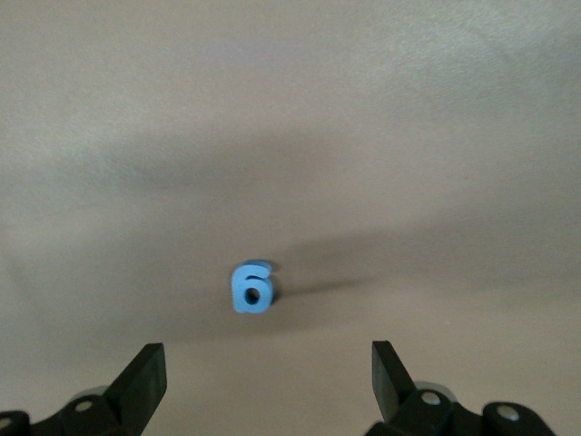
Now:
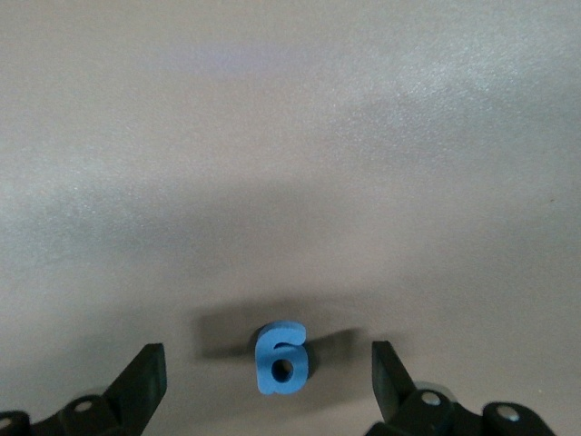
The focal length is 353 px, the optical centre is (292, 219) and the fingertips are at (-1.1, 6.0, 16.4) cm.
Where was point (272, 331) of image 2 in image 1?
[245, 267]
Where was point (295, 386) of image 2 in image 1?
[262, 307]
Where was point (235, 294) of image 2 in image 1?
[218, 238]
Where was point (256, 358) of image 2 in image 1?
[232, 286]
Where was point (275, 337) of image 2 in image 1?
[247, 271]
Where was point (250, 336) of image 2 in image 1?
[229, 271]
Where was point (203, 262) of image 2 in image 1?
[197, 208]
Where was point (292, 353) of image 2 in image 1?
[260, 284]
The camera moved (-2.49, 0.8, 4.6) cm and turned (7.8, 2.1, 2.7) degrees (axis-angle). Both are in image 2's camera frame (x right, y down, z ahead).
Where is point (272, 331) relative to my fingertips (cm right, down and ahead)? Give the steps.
In image 1: (245, 267)
Lens distortion: small
Without the rotation = (245, 267) rotated by (-7.8, -2.1, -2.7) degrees = (234, 320)
Shift in x = 234 - 272 = -38 px
Pixels from centre = 234 - 292 = -58 px
Depth = (focal length · move right - pixels from centre · move ahead) / shift = (353 · (-2.49) - (-58) · 4.6) / (-38) = (-878.97 - (-266.8)) / (-38) = -612.17 / (-38) = 16.1 cm
Right of the camera = (x - centre x) · depth / focal length = (272 - 292) · 16.1 / 353 = -0.9 cm
Down from the camera = (y - centre y) · depth / focal length = (331 - 219) · 16.1 / 353 = 5.1 cm
From the fingertips = (right, down, depth) - fingertips = (-0.9, 5.1, 16.1) - (-1.1, 6.0, 16.4) = (0.2, -0.9, -0.3) cm
Would the fingertips close on that exact spot? yes
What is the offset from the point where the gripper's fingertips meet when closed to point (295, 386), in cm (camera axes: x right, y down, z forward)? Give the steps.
In image 1: (262, 307)
Lens distortion: small
Without the rotation = (262, 307) rotated by (-7.8, -2.1, -2.7) degrees = (253, 362)
Shift in x = 253 - 295 = -42 px
Pixels from centre = 253 - 292 = -39 px
Depth = (focal length · move right - pixels from centre · move ahead) / shift = (353 · (-2.49) - (-39) · 4.6) / (-42) = (-878.97 - (-179.4)) / (-42) = -699.57 / (-42) = 16.7 cm
Right of the camera = (x - centre x) · depth / focal length = (295 - 292) · 16.7 / 353 = 0.1 cm
Down from the camera = (y - centre y) · depth / focal length = (386 - 219) · 16.7 / 353 = 7.9 cm
From the fingertips = (right, down, depth) - fingertips = (0.1, 7.9, 16.7) - (-1.1, 6.0, 16.4) = (1.2, 1.9, 0.3) cm
Would the fingertips close on that exact spot? no
